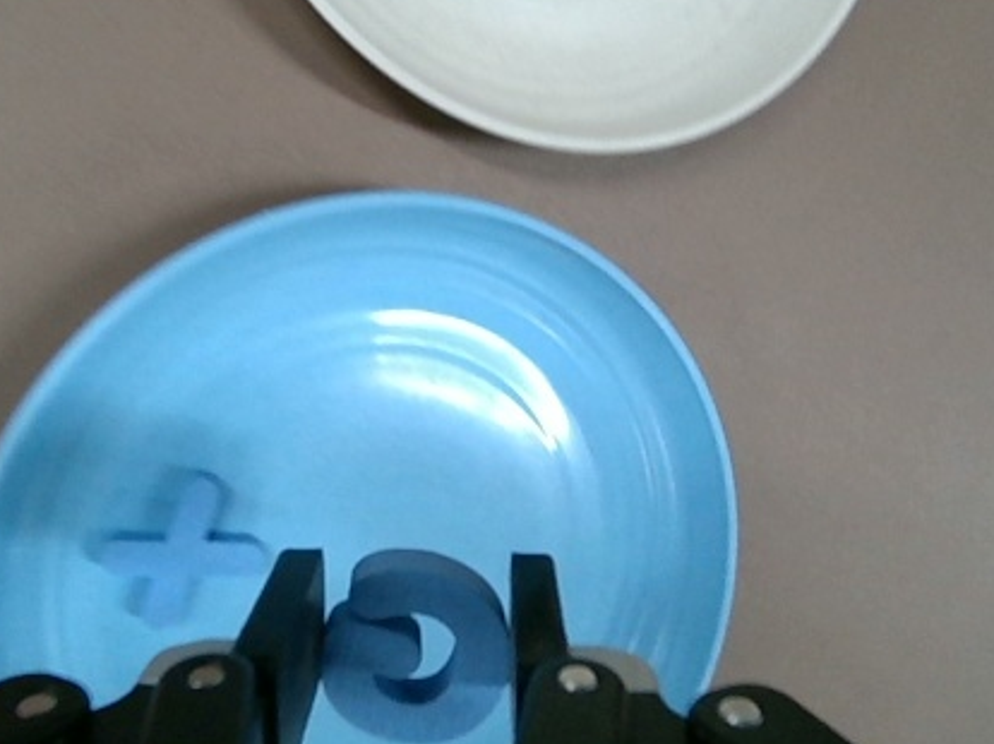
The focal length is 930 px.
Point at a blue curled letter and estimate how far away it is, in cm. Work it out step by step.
Location: (373, 656)
Edges: (416, 550), (416, 742)
Span in pixels = 742 - 550 = 192 px
True span ~ 3.2 cm
Distance = focal length * true span / span in pixels = 930 * 3.2 / 192 = 15.5 cm
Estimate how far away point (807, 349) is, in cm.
30.0
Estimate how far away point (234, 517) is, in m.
0.231
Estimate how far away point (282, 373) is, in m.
0.232
